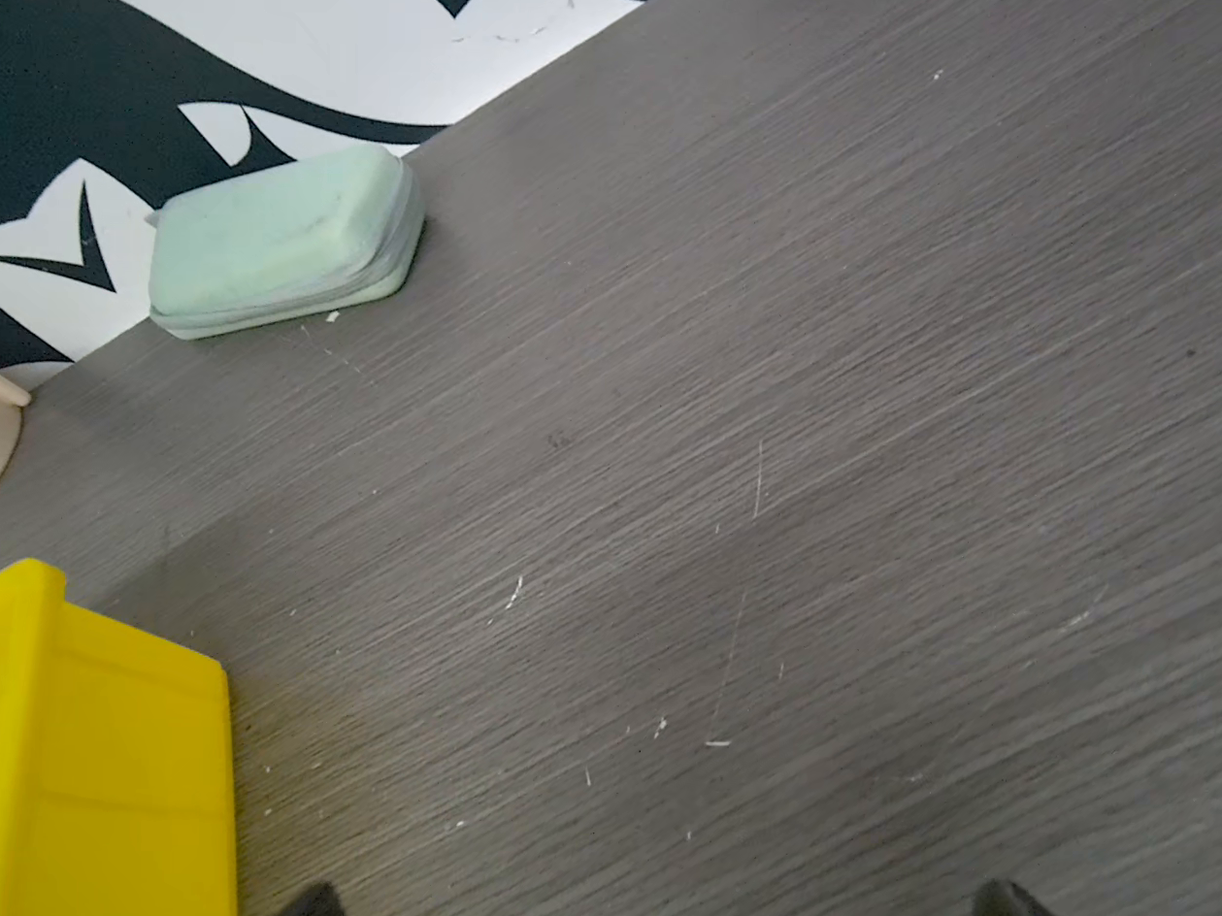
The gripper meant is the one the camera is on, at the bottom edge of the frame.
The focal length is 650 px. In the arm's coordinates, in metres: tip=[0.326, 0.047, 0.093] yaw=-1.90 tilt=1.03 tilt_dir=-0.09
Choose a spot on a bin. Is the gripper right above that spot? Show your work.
Bin: pixel (4, 785)
Spot straight below the gripper: (788, 912)
Gap right in the image ≈ -0.175 m
Gap up in the image ≈ 0.027 m
Image right, in the arm's axes = (cos(yaw), sin(yaw)) = (cos(-1.90), sin(-1.90)) = (-0.323, -0.946)
Image up, in the arm's axes = (-sin(yaw), cos(yaw)) = (0.946, -0.323)
Move = gap right × image right + gap up × image up = -0.175 × (-0.323, -0.946) + 0.027 × (0.946, -0.323) = (0.082, 0.157) m
Target = tip + move = (0.326, 0.047) + (0.082, 0.157) = (0.408, 0.204) m
Length of the move = √(0.082² + 0.157²) = 0.177 m
Lined up (within 0.02 m)? 0.177 ≥ 0.02, so no
